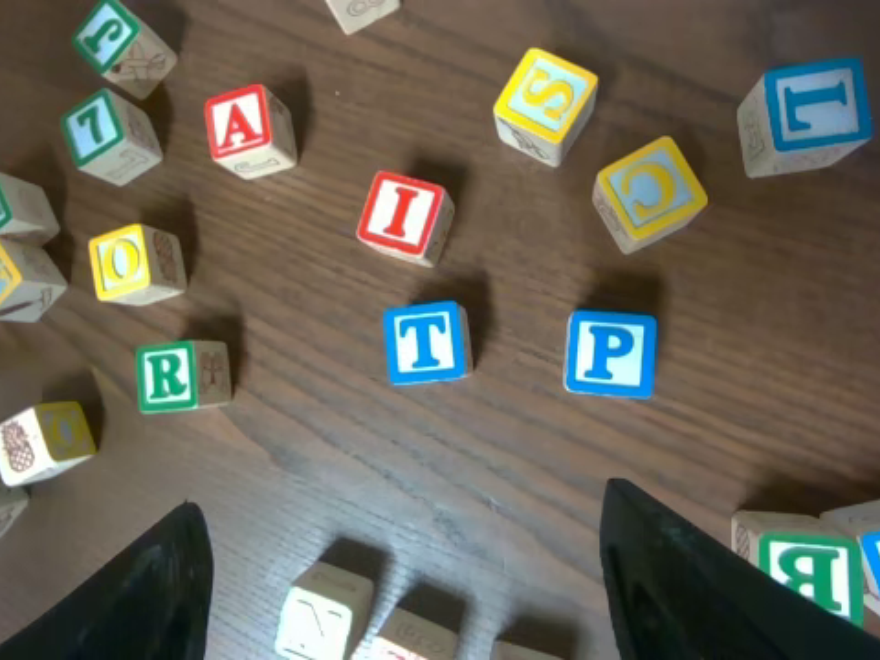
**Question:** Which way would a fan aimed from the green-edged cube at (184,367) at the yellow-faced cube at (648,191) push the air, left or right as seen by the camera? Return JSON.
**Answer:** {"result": "right"}

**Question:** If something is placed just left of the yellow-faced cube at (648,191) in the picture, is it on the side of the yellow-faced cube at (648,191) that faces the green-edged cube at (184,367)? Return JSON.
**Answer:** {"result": "yes"}

